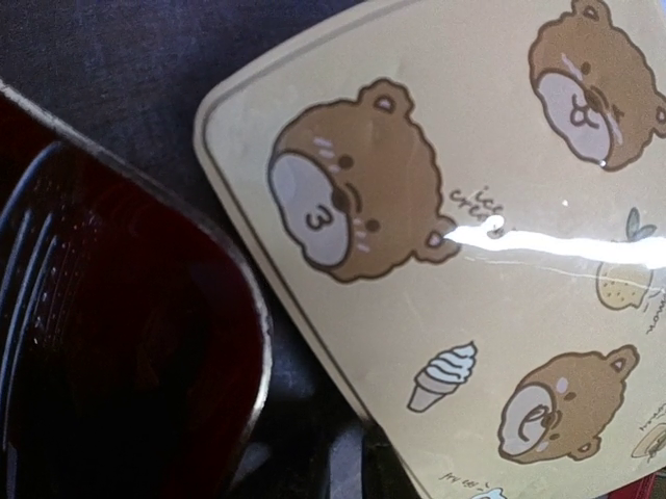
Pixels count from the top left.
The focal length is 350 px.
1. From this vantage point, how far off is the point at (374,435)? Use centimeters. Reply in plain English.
The depth is 8.5 cm.
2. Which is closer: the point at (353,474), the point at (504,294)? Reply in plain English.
The point at (504,294) is nearer.
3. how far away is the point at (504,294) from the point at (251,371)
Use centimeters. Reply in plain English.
About 5.8 cm.
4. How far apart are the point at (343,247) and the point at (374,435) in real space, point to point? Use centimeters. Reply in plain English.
About 5.1 cm.
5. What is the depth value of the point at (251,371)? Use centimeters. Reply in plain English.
6.6 cm or so.
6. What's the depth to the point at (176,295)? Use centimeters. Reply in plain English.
Depth: 7.1 cm.
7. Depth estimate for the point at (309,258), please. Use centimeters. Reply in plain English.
7.4 cm from the camera.
